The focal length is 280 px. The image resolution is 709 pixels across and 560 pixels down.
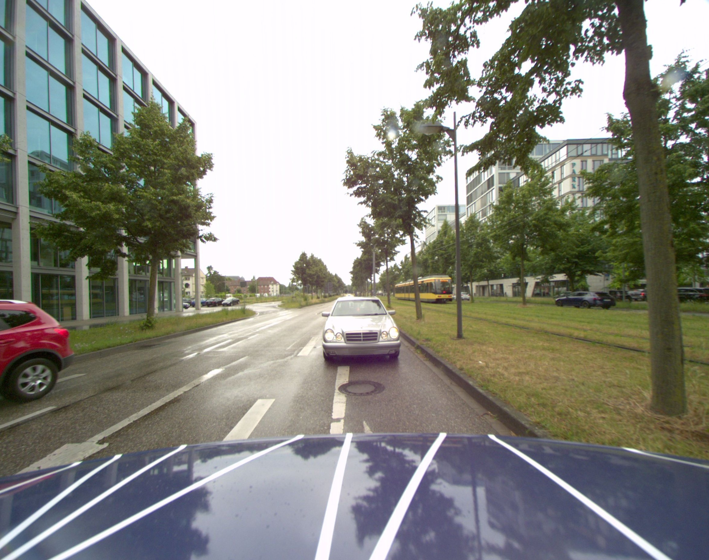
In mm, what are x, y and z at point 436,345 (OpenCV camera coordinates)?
(2265, 1813, 7566)

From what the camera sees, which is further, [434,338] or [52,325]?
[434,338]

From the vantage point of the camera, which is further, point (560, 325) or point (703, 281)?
point (703, 281)

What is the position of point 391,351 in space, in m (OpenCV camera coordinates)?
(0.83, 1.63, 6.18)

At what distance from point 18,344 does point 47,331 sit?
1.77ft

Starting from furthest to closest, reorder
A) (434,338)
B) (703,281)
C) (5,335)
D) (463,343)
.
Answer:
1. (703,281)
2. (434,338)
3. (463,343)
4. (5,335)

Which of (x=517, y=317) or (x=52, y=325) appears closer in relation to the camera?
(x=52, y=325)

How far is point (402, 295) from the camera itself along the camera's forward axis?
4950 cm

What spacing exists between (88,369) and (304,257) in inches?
1827

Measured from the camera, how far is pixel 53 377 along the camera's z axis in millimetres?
4507

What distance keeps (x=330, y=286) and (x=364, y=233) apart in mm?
55575

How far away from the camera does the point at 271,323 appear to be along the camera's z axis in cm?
1610

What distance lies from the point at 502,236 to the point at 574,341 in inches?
720

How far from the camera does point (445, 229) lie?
42.5 metres

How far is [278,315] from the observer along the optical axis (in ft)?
76.3

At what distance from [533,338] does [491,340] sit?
1.58m

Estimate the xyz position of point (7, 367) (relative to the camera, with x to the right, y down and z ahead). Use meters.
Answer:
(-5.14, 1.30, 3.95)

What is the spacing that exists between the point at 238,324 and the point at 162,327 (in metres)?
3.92

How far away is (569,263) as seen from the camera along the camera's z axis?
108 feet

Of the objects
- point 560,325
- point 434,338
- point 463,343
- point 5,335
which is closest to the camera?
point 5,335

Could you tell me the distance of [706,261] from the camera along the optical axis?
20.9 m

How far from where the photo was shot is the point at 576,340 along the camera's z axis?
830cm

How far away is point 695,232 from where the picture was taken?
19.3m
